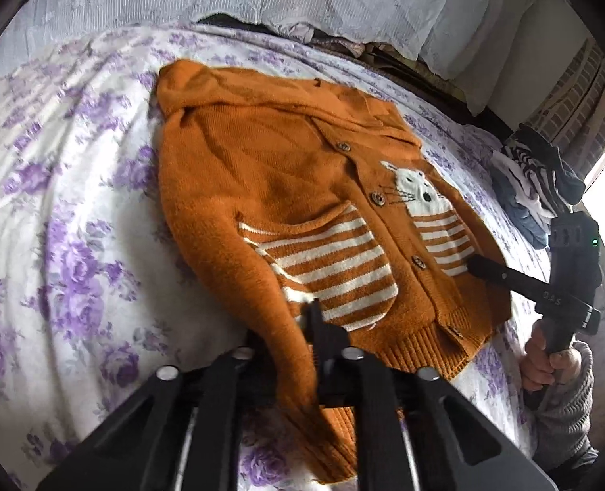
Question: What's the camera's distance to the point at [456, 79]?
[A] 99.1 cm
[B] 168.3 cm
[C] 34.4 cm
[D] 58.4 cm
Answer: [D]

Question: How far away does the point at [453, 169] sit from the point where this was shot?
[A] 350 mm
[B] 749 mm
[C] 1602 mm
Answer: [A]

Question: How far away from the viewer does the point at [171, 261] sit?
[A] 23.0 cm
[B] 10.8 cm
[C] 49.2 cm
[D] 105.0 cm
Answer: [B]

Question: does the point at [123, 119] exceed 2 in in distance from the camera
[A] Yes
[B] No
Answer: [A]

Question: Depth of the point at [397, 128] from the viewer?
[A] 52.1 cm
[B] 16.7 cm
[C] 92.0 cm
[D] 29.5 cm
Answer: [D]

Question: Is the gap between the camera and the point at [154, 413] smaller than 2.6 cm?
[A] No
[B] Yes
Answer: [A]

